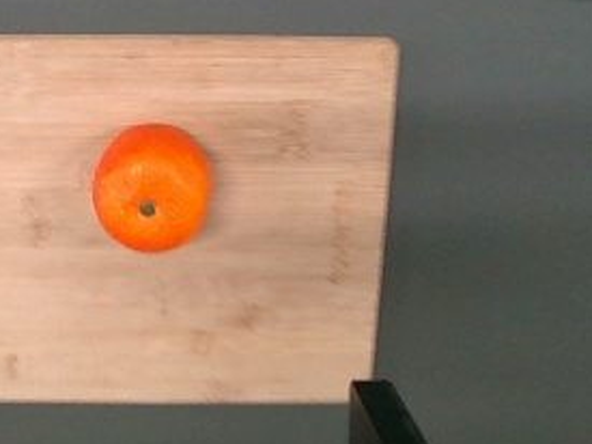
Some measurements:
Q: So how far away from us is the spot at 403,356 in this picture? Round it.
A: 58 centimeters.
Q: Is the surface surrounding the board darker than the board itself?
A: Yes, the surrounding surface is darker than the board.
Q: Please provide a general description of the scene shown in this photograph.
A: A round orange citrus fruit rests on a light wooden board, which lies on a plain dark grey surface. The board extends beyond the left edge of the photograph. A dark object, likely part of the gripper, protrudes into view at the bottom edge.
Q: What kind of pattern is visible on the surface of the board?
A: Horizontal wood grain with darker flecks
Q: Has the small bright-orange fruit at 156,188 got more than 18 centimeters of space between it and the camera? (yes/no)
A: Yes.
Q: How far is it from the small bright-orange fruit at 156,188 over to the spot at 569,3? Round it.
A: 27 centimeters.
